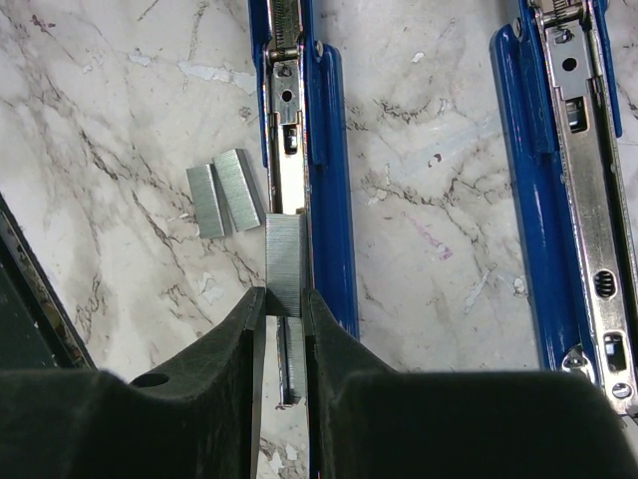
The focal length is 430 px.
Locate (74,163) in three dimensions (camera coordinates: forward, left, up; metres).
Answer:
(0.215, 0.125, 0.039)

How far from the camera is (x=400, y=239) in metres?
0.18

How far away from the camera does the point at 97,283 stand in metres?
0.22

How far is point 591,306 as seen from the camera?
14.6cm

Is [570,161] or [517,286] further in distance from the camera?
[517,286]

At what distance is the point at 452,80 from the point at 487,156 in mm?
32

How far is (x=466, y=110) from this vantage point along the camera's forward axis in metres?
0.17

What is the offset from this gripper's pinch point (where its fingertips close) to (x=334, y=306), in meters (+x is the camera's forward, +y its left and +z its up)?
(0.035, -0.017, -0.009)

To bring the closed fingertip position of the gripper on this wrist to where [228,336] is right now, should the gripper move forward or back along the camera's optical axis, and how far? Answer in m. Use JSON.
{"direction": "back", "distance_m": 0.052}

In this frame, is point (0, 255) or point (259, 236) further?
point (0, 255)

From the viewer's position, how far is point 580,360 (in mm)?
166

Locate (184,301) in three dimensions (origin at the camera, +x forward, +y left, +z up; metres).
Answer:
(0.213, 0.067, -0.031)

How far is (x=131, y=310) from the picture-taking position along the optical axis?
222mm

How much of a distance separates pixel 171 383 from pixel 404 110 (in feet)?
0.46

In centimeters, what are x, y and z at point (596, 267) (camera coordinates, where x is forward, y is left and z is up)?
(14.4, -9.1, -0.9)

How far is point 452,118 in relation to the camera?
0.17 metres

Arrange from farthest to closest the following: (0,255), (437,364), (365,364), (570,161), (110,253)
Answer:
(0,255)
(110,253)
(437,364)
(570,161)
(365,364)

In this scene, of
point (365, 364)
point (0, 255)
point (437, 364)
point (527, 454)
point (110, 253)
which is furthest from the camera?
point (0, 255)

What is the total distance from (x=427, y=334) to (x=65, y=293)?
0.627 ft

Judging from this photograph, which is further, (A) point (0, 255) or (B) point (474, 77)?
(A) point (0, 255)

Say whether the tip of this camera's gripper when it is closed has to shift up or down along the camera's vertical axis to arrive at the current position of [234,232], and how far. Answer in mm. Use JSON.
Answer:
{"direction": "up", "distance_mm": 23}

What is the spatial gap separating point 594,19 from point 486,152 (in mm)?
53

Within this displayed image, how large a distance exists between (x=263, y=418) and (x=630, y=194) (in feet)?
0.61

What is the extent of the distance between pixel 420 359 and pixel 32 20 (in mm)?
246

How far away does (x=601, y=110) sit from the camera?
0.448 feet

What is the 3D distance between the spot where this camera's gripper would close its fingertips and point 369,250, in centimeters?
5.2

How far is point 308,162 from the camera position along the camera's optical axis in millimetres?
162
